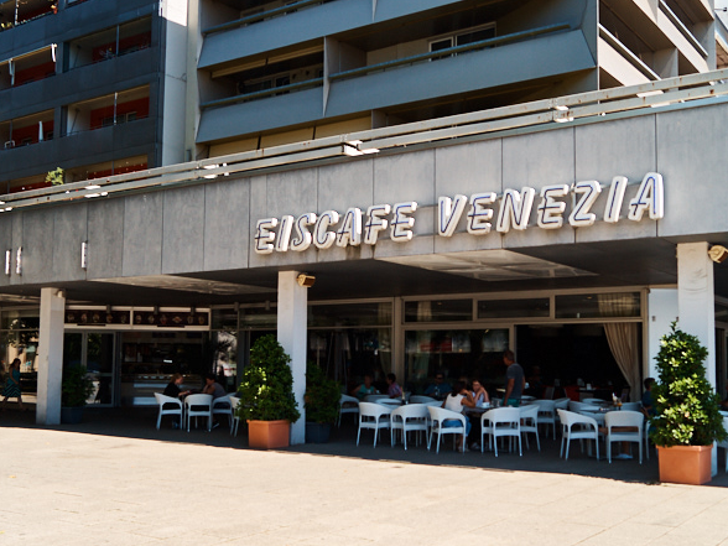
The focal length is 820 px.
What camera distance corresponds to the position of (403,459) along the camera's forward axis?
1210 centimetres

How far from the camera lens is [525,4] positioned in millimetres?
21070

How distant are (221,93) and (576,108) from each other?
17.3m

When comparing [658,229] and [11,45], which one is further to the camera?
[11,45]

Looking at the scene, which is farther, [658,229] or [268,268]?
[268,268]

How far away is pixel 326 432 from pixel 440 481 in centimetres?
464

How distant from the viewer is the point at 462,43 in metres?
22.5

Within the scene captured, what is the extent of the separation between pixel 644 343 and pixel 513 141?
21.5 ft

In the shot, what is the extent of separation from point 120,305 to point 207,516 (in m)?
15.9

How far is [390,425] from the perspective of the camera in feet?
44.9

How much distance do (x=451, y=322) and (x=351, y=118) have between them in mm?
7747

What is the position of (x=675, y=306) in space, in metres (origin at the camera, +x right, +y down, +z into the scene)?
(5.78, 0.62, 15.07)

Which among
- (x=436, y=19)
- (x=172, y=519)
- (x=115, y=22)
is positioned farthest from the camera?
(x=115, y=22)

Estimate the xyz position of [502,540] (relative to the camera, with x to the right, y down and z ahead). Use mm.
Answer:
(1137, 2201, 6646)

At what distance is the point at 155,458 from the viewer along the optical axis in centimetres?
1232

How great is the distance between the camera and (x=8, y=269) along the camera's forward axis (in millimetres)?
17925

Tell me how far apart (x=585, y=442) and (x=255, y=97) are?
50.3 ft

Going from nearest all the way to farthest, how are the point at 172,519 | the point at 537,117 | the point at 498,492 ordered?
the point at 172,519 → the point at 498,492 → the point at 537,117

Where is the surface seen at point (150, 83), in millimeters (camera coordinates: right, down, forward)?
(-6664, -5903, 26027)

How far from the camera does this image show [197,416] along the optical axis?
1857 centimetres

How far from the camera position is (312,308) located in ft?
67.1

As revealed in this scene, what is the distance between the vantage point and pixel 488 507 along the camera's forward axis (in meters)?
8.20

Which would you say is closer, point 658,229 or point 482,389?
point 658,229
